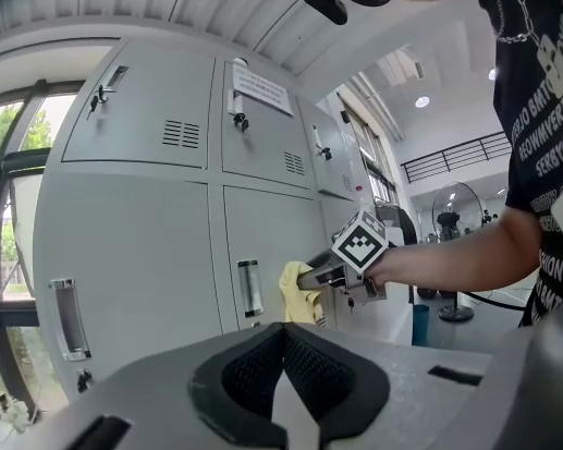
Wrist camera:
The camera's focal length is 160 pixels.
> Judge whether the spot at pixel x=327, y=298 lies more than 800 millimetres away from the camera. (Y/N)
N
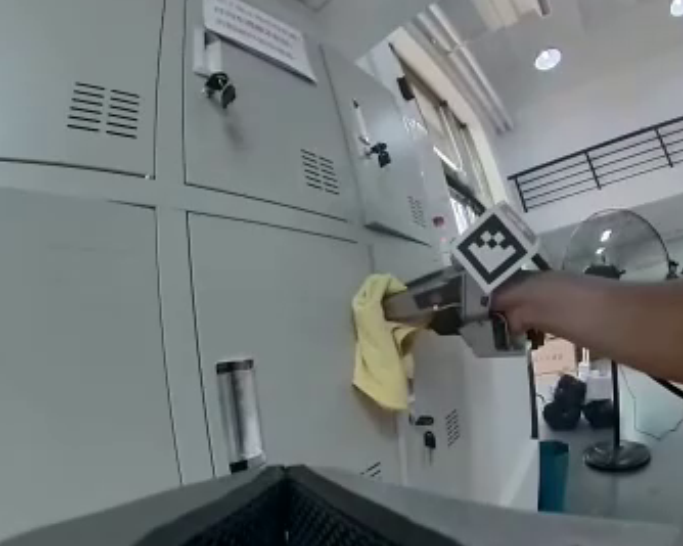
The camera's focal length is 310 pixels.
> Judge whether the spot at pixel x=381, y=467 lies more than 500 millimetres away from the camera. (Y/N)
N
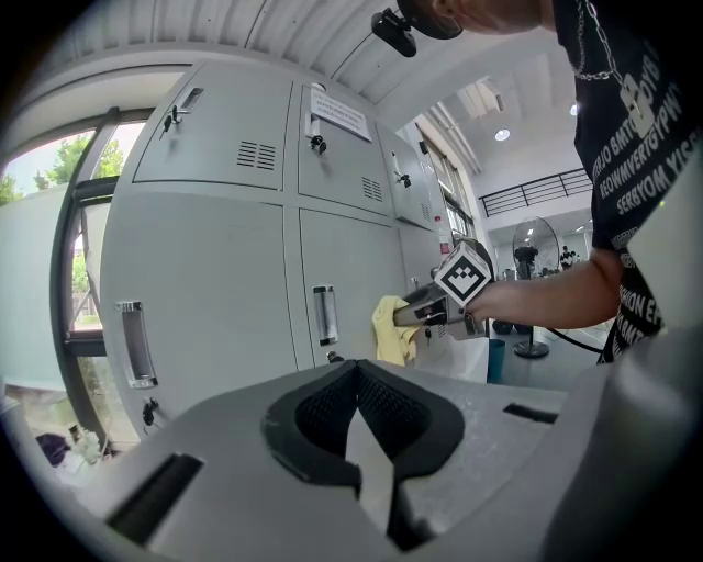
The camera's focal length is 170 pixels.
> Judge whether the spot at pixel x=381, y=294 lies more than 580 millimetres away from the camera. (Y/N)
N
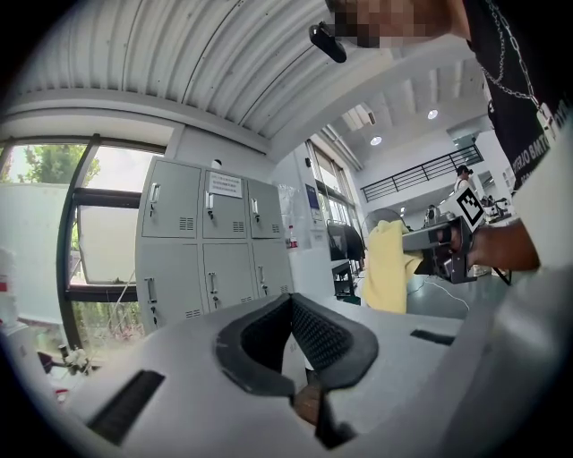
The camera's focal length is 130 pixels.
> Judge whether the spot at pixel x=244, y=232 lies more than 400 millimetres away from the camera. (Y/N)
Y
